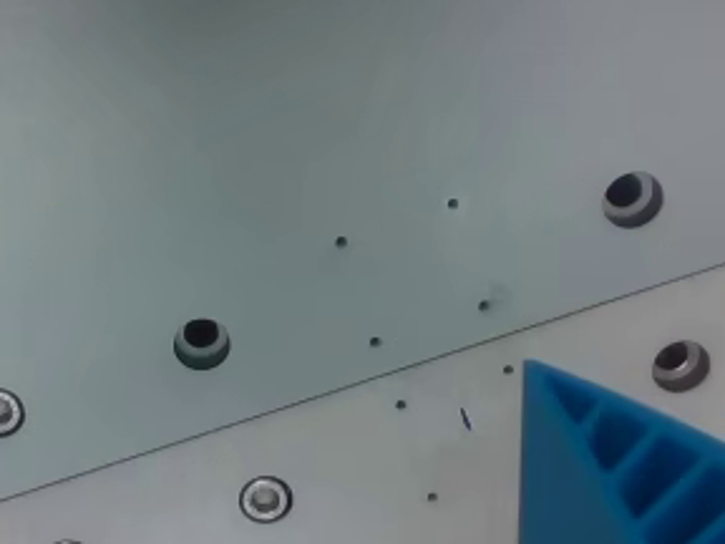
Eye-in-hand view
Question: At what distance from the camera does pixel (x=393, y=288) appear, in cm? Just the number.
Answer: 55.4

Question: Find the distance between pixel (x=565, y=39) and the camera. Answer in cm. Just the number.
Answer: 52.3

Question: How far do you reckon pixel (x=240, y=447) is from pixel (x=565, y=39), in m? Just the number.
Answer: 0.191

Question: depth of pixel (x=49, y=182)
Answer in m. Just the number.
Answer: 0.519

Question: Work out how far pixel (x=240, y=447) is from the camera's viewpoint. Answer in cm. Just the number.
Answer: 57.4

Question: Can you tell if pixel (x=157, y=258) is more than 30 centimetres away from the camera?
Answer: Yes.

